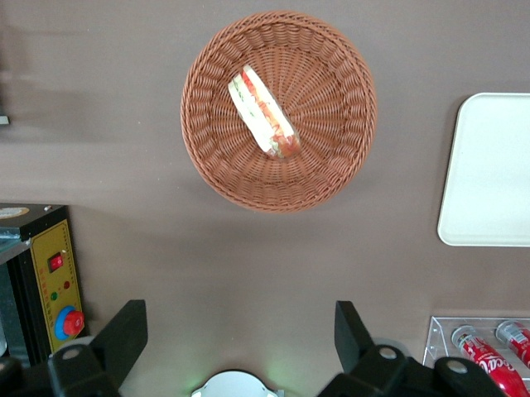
If this photo were flipped left-to-right, on which side would the black control box at (41, 281) appear, right or left? Right.
Which side of the frame, right or left, is free of the black control box at (41, 281)? Right.
